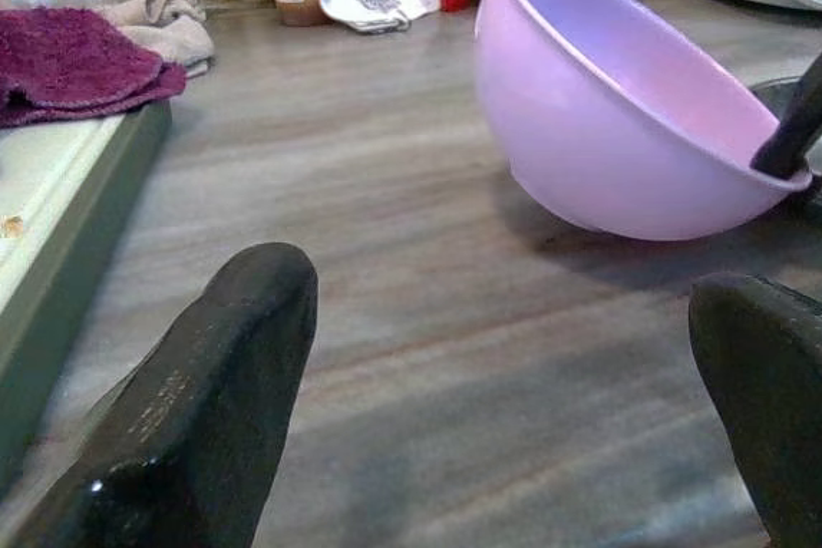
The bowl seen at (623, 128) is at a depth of 17 cm.
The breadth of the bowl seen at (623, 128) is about 12 cm.
